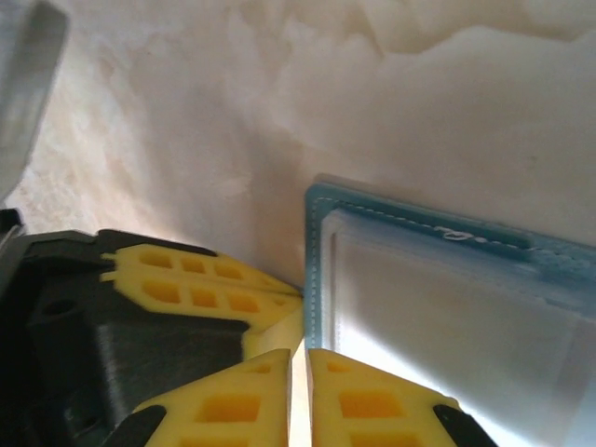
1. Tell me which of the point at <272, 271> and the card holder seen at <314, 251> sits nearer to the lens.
the card holder seen at <314, 251>
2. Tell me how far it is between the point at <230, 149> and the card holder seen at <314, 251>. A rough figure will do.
0.05 m
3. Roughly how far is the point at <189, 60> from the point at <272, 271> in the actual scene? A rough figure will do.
0.08 m
